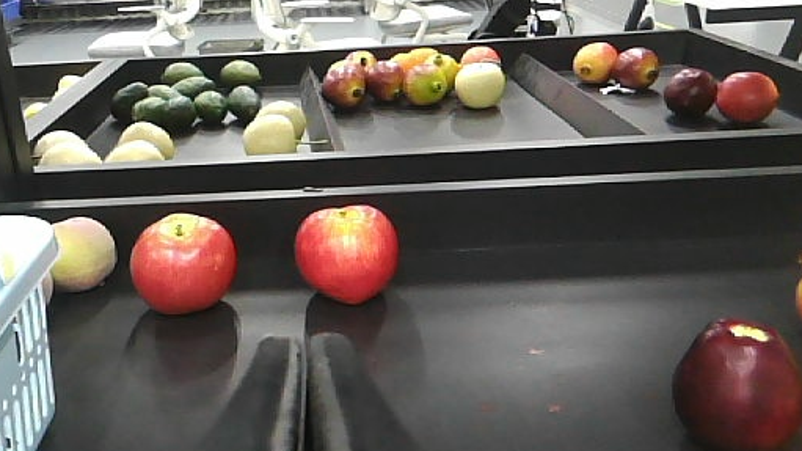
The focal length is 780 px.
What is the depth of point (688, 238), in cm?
82.5
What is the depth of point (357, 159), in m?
0.92
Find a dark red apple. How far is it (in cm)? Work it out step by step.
Pixel: (691, 90)
Edge pixels: (674, 76), (707, 109)
Size in pixels = √((707 - 674)² + (109 - 76)²) = 47 px
True size ≈ 7.0 cm
Distance = focal length · true size / size in pixels = 780 · 7.0 / 47 = 116.2 cm
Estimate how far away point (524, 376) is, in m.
0.61
